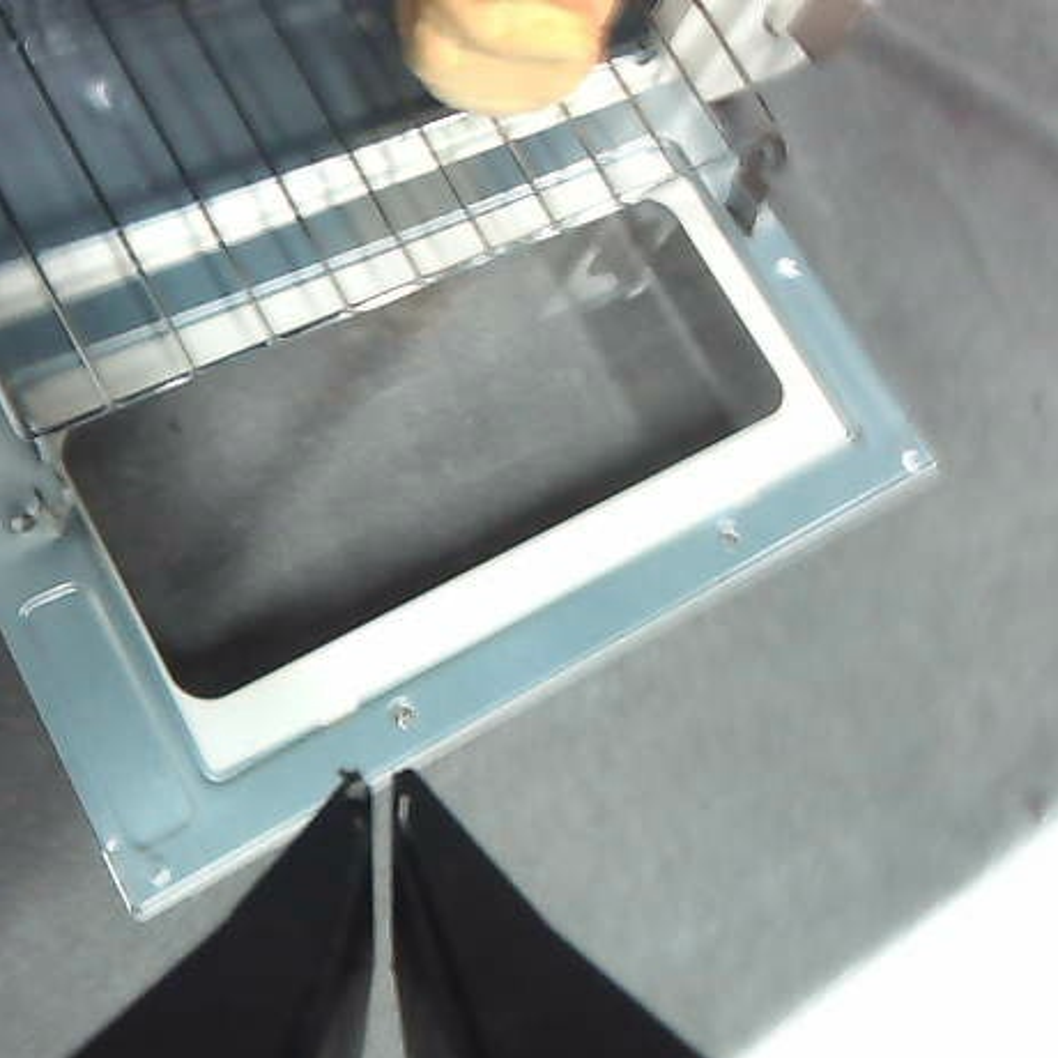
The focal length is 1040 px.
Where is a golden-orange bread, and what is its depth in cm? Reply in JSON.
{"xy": [486, 56], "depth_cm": 30.6}
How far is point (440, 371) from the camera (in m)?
0.375
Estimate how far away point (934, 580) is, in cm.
39.6
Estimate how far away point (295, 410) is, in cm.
35.9
